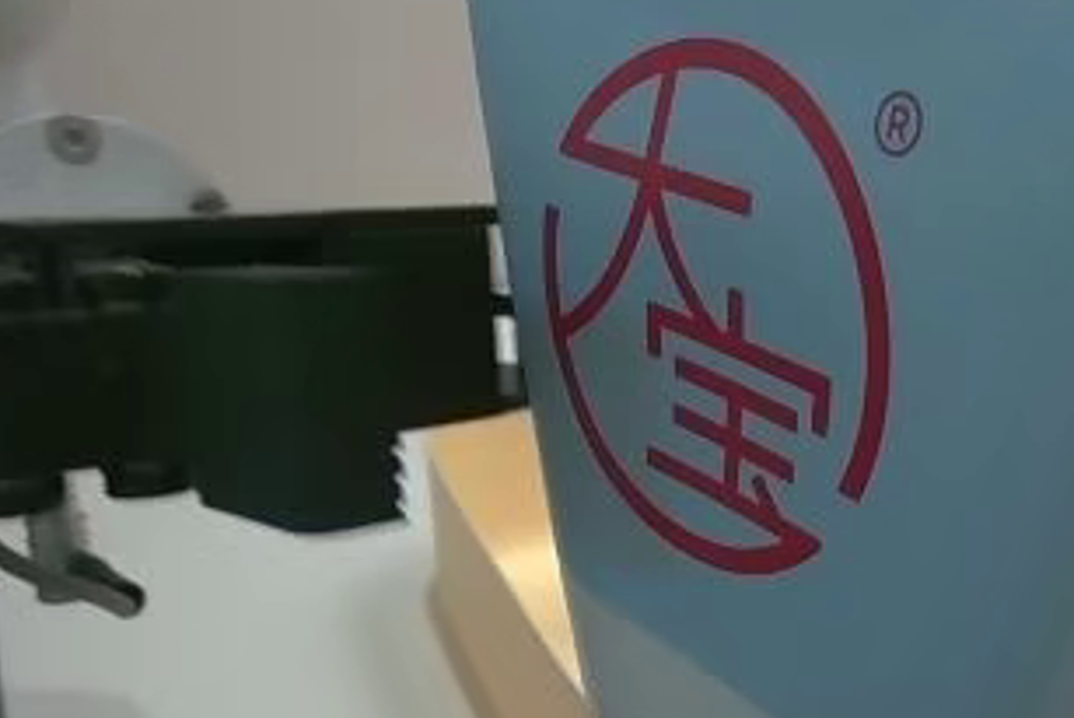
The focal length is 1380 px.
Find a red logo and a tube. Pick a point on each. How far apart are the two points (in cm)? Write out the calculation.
Red logo: at (708, 485), depth ≈ 9.6 cm
Tube: at (893, 36), depth ≈ 7.3 cm
Difference across the image ≈ 2.5 cm
Depth difference = 9.6 - 7.3 = 2.3 cm
Total distance = √(difference across the image² + depth difference²) = √(2.5² + 2.3²) = 3.4 cm
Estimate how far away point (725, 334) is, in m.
0.089
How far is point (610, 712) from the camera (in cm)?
11.8
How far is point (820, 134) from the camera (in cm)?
7.8
